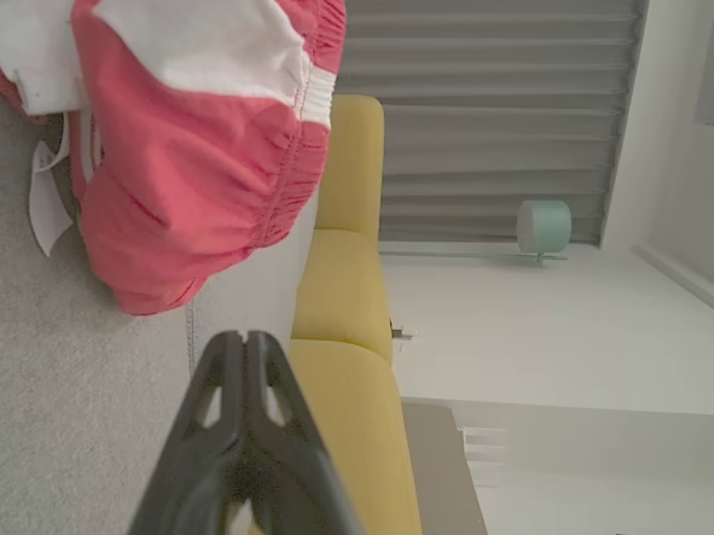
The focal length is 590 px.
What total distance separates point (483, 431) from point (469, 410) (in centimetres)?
8.9

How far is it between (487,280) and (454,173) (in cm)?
84.8

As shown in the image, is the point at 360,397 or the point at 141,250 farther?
the point at 360,397

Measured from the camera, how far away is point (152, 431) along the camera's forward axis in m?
0.308

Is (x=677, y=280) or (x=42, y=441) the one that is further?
(x=677, y=280)

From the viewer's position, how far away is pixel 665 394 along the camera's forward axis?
2258 millimetres

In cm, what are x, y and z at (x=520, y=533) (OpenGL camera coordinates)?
(50.1, -82.7, -189.4)

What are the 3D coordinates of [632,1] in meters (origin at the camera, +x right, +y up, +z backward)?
(1.463, 1.433, -3.569)

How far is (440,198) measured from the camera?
391.7 centimetres

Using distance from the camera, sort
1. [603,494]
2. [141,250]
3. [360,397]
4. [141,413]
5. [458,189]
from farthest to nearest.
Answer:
[458,189] → [603,494] → [360,397] → [141,413] → [141,250]

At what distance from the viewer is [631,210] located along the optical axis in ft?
12.773

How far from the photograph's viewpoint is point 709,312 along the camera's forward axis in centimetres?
303.0

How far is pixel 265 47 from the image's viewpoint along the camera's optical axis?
0.162m

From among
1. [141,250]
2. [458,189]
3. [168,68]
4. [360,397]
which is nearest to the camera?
[168,68]

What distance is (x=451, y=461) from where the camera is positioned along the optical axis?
1.809m

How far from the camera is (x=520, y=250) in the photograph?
12.748 ft

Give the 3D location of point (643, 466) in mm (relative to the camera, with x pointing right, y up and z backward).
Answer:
(979, -695, -2198)

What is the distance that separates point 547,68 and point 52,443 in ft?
12.639

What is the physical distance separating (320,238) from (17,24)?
8.590 feet

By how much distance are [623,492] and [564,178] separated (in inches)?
87.46

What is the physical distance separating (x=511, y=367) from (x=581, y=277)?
1.298 metres

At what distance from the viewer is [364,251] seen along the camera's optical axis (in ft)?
8.797

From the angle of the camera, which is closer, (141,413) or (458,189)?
(141,413)
